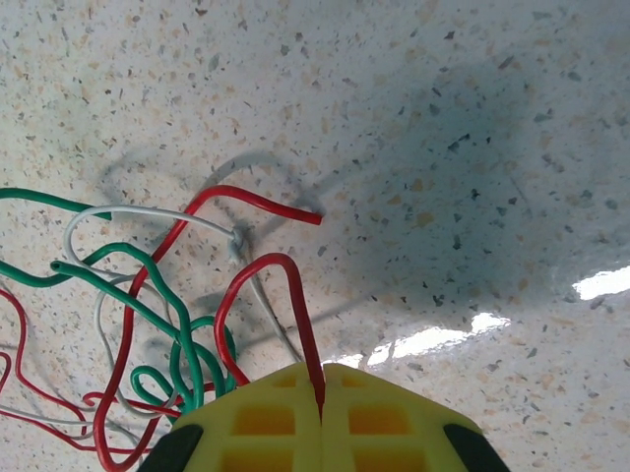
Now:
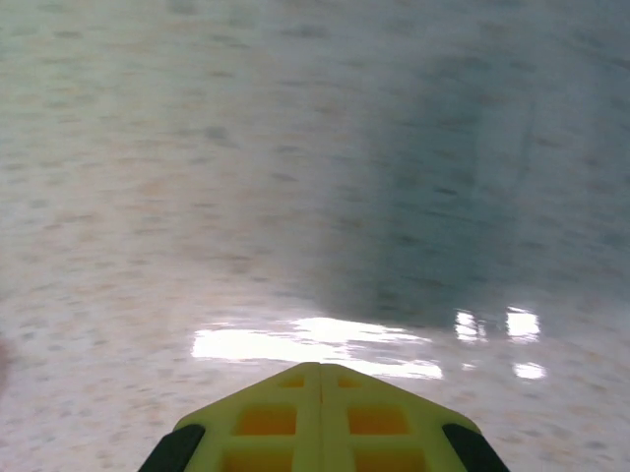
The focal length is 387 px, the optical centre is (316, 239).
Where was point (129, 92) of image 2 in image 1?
out of view
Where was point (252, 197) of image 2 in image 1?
[23, 162]
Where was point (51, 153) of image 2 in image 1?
out of view
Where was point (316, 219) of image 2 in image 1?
[60, 158]
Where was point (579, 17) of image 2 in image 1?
out of view
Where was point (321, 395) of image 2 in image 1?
on the gripper
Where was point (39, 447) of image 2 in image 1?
[26, 433]
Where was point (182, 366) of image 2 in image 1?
[58, 318]
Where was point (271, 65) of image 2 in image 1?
out of view
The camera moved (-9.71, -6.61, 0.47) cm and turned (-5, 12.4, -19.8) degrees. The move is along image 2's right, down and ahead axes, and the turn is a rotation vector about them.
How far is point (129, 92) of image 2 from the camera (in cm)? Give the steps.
In image 1: out of view, so can't triangulate
Estimated depth ≈ 10.3 cm
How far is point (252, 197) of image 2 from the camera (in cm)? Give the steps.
In image 1: (23, 162)
Lens distortion: small
Without the rotation = (23, 162) rotated by (5, -12.4, 19.8) degrees = (-85, -32)
Disparity in x = -85 - 252 = -337 px
Pixels from centre = -85 - 316 = -401 px
Depth = (focal length · move right - pixels from centre · move ahead) / disparity = (387 · (-9.71) - (-401) · 0.47) / (-337) = (-3757.77 - (-188.47)) / (-337) = -3569.3 / (-337) = 10.6 cm
